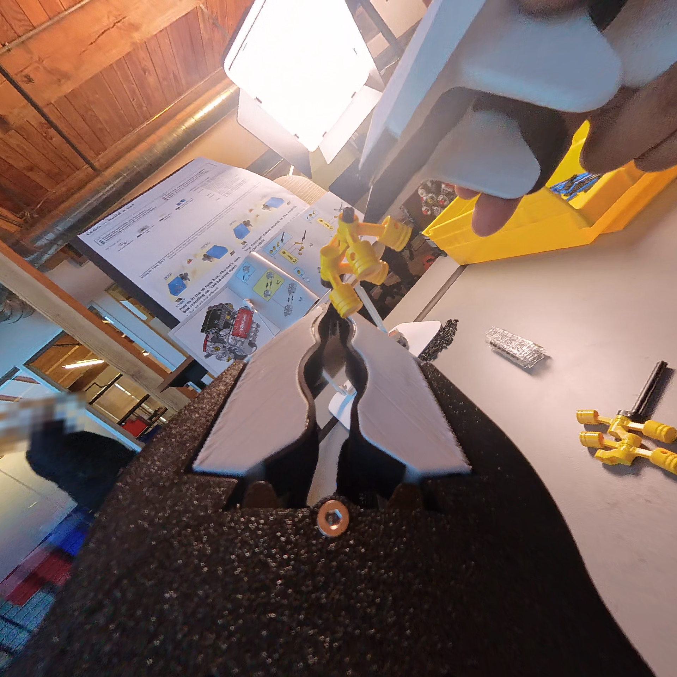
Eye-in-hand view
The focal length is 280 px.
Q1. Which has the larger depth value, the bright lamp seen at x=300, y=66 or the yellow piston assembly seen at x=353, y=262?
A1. The bright lamp, I'd say.

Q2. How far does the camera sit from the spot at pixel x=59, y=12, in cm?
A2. It's 208.8 cm away.

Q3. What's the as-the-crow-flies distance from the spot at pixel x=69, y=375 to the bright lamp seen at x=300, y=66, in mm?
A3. Close to 4940 mm.

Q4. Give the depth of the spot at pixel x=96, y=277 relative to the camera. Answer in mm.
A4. The camera is 3321 mm from the spot at pixel x=96, y=277.

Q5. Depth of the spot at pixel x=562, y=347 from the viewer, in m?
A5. Approximately 0.255 m.

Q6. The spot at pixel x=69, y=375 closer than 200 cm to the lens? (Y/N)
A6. N

